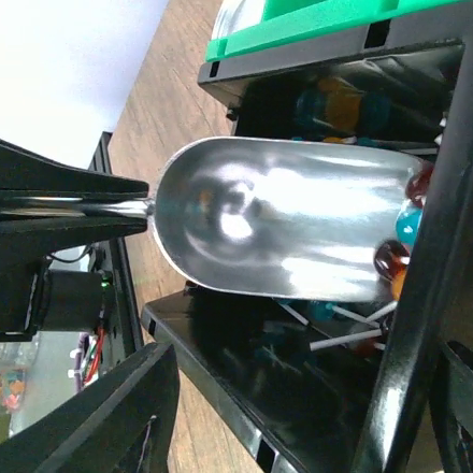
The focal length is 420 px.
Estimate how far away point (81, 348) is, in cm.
48.5
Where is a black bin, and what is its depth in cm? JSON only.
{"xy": [332, 411], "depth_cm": 12.4}
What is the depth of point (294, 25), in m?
0.136
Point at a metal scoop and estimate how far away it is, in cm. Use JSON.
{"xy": [266, 217], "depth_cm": 15.6}
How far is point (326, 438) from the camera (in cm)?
10.9
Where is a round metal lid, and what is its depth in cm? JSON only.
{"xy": [241, 10], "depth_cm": 34.2}
